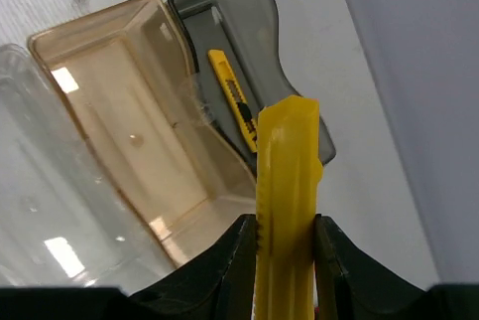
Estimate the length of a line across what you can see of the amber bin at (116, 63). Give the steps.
Actual span ≈ 8.4 cm
Opposite edges: (96, 156), (197, 94)
Span in the image = √((197 − 96)² + (156 − 94)²) = 119 px
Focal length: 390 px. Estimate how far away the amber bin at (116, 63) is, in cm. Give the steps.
Depth = focal length × actual span ÷ span in the image = 390 × 8.4 ÷ 119 = 27.5 cm
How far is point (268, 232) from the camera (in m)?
0.13
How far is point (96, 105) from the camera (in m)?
0.27
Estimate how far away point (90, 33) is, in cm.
22.6
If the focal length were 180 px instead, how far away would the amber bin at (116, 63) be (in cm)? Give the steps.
Depth = focal length × actual span ÷ span in the image = 180 × 8.4 ÷ 119 = 12.7 cm
